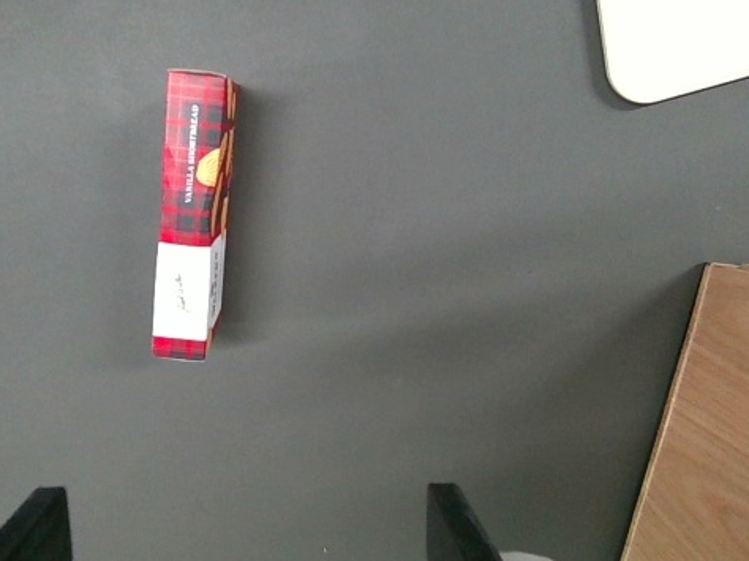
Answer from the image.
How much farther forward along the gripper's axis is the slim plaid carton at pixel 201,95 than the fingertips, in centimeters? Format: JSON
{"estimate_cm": 28.8}
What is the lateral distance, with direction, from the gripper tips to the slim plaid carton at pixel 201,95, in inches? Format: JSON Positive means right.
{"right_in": -1.8}
